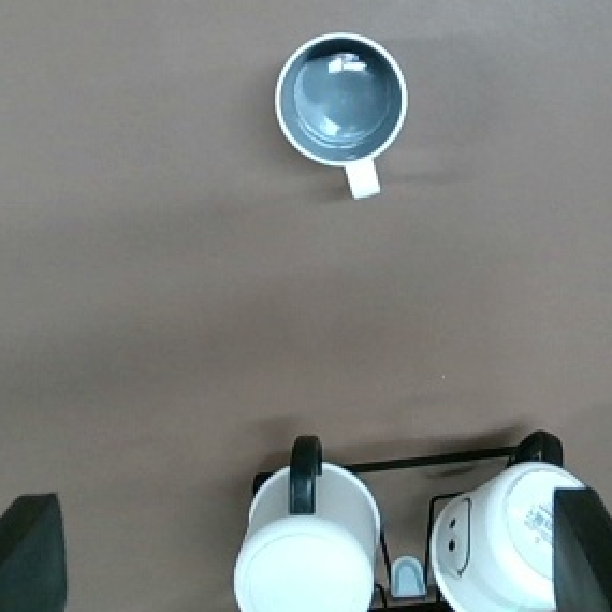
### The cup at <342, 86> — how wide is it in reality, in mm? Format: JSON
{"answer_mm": 85}

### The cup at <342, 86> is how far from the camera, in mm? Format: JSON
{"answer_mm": 569}

